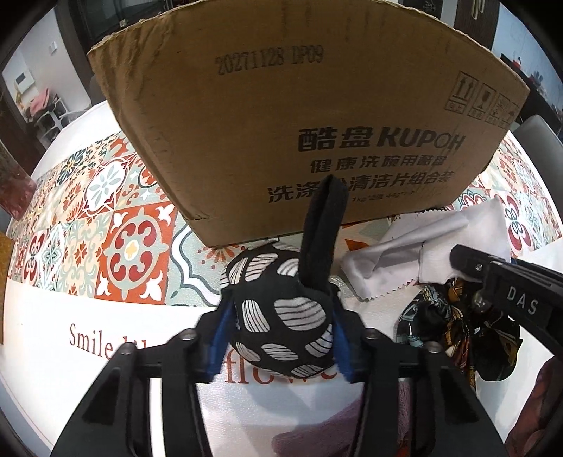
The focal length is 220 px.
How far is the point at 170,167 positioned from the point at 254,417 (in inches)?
6.17

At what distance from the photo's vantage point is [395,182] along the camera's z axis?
11.9 centimetres

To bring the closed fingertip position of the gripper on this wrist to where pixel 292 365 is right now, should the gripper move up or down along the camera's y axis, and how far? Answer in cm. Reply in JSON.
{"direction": "down", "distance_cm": 2.8}

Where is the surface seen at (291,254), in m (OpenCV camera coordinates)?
(0.006, 0.007, 0.101)

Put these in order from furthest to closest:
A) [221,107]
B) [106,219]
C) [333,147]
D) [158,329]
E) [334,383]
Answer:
[106,219], [158,329], [334,383], [333,147], [221,107]

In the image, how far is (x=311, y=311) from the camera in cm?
8.2

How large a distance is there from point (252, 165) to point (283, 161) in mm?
14

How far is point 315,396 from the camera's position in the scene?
0.377ft

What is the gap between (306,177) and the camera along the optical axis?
10.4 centimetres

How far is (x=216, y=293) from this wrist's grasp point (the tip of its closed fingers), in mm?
50

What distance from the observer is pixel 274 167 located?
0.094 metres

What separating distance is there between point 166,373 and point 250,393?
0.296 feet

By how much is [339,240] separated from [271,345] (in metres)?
0.099

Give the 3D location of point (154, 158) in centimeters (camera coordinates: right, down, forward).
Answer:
(-5.1, -3.3, 7.4)

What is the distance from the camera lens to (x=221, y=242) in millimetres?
154

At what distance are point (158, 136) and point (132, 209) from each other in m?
0.169

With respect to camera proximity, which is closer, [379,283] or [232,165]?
[232,165]

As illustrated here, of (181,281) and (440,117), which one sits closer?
(440,117)

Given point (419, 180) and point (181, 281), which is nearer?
point (419, 180)

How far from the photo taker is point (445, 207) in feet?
0.563

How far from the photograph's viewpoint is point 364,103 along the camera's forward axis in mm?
67

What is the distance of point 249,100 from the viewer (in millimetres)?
61

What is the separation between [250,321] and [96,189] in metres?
0.290

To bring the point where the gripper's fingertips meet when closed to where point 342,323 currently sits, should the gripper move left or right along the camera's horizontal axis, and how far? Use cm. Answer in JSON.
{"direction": "right", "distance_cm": 2.7}

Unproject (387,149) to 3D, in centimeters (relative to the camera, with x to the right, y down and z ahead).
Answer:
(5.4, -4.5, 9.1)

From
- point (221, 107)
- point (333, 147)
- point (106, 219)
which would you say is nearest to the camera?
point (221, 107)

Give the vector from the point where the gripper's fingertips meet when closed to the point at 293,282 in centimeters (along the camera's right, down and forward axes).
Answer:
(0.6, -1.8, -4.7)
